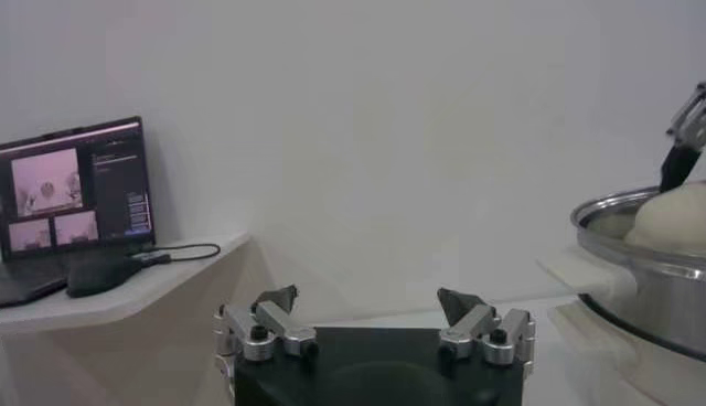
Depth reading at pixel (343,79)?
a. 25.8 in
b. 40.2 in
a
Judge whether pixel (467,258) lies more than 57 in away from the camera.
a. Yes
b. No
b
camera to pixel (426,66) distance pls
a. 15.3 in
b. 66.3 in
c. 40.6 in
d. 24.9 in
d
